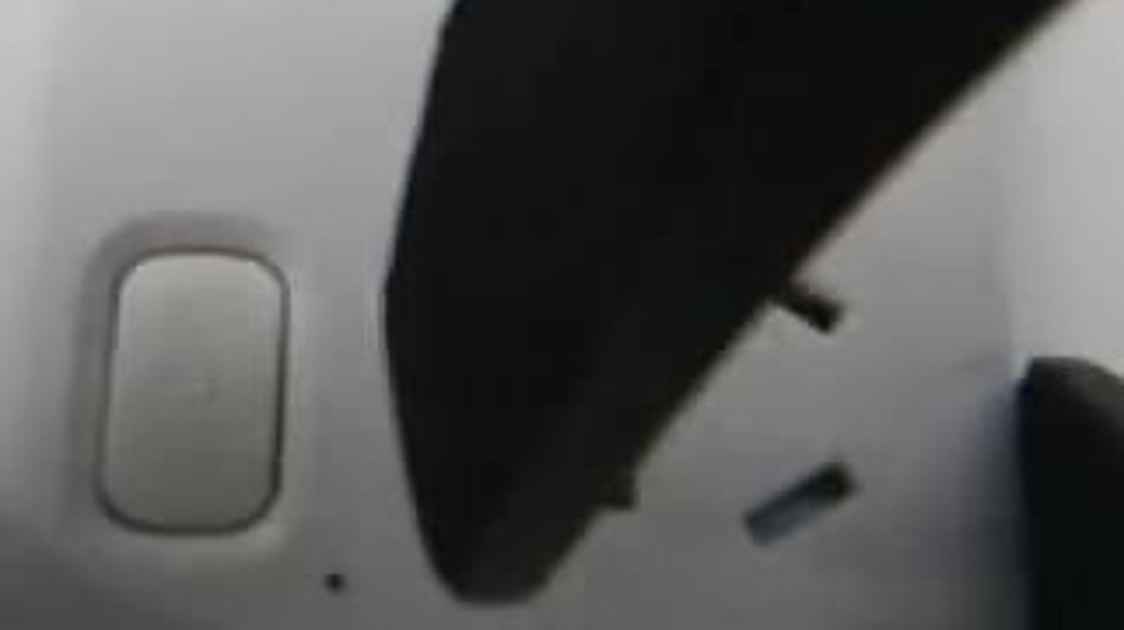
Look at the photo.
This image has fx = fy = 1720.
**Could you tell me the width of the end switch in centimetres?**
1.1 cm.

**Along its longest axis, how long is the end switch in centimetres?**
1.7 cm.

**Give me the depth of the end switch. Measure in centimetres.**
10.6 cm.

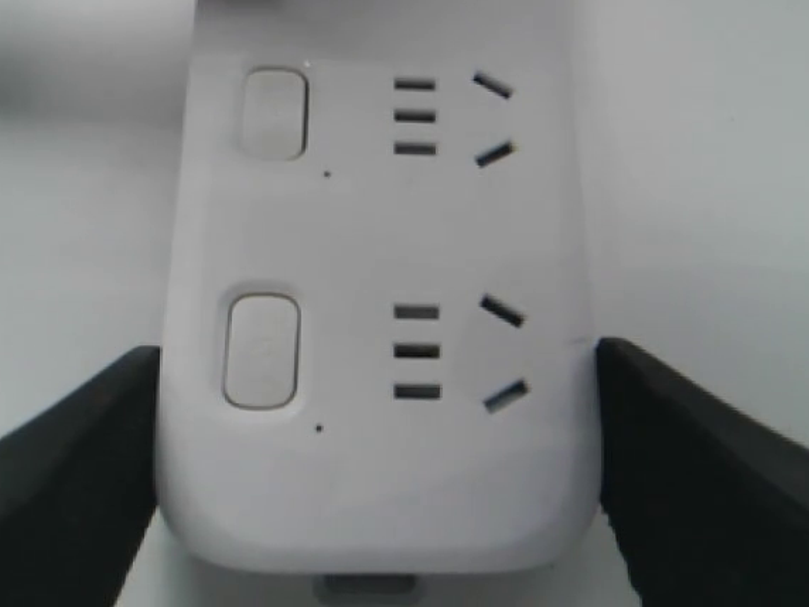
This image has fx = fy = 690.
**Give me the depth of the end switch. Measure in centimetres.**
10.7 cm.

